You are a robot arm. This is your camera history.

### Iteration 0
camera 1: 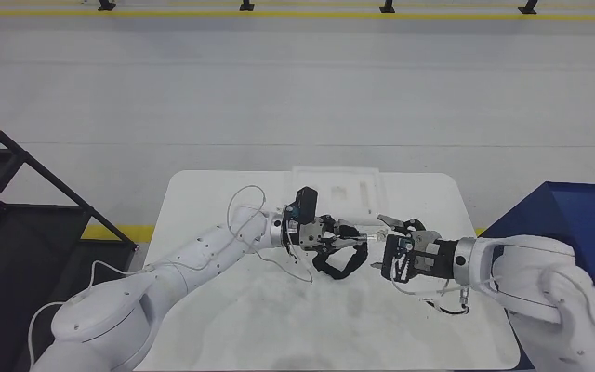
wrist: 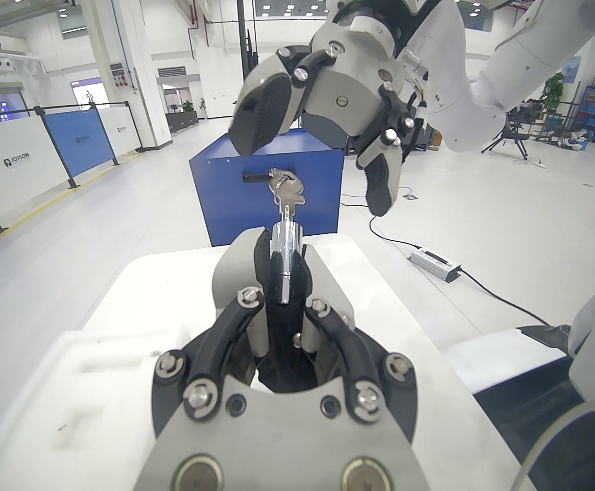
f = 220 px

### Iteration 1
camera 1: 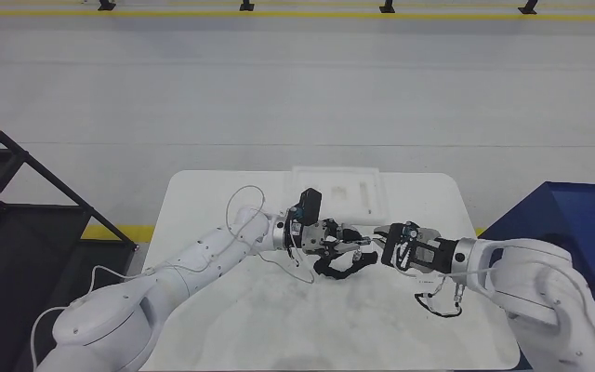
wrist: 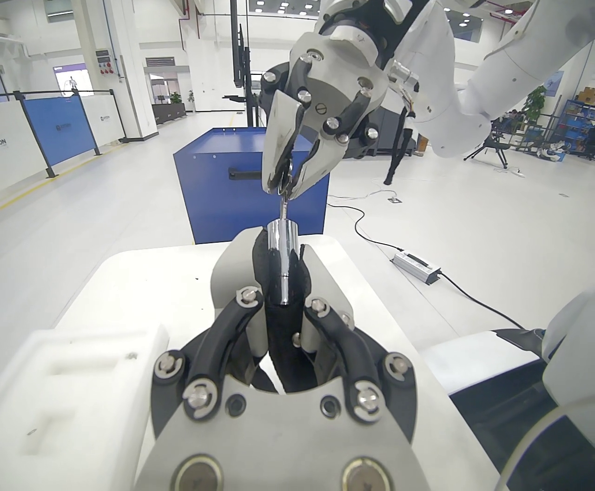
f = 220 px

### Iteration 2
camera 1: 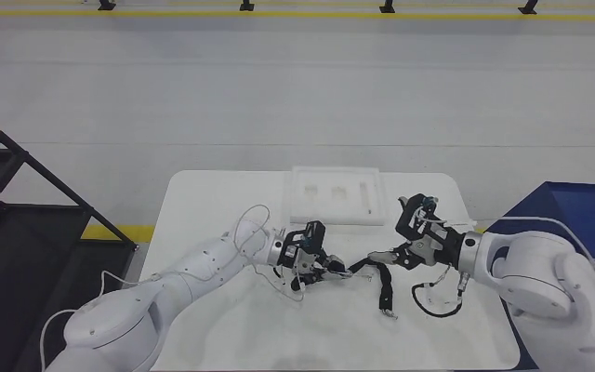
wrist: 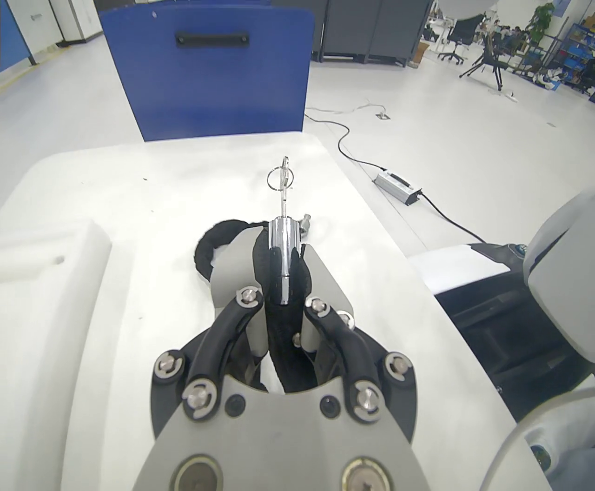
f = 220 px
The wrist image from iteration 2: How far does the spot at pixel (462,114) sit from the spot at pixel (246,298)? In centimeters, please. A string stretched from the spot at pixel (246,298) to the spot at pixel (462,114) would measure 360.1 centimetres.
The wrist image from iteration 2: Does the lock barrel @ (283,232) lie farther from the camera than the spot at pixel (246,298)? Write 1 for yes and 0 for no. 1
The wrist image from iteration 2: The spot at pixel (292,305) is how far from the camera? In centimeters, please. Looking through the camera, the spot at pixel (292,305) is about 10.8 centimetres away.
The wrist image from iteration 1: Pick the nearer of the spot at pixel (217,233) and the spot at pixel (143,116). Comparing the spot at pixel (217,233) with the spot at pixel (143,116), the nearer to the camera is the spot at pixel (217,233).
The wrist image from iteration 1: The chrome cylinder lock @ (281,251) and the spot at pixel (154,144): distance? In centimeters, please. Taking depth into account, the chrome cylinder lock @ (281,251) and the spot at pixel (154,144) are 624.4 centimetres apart.
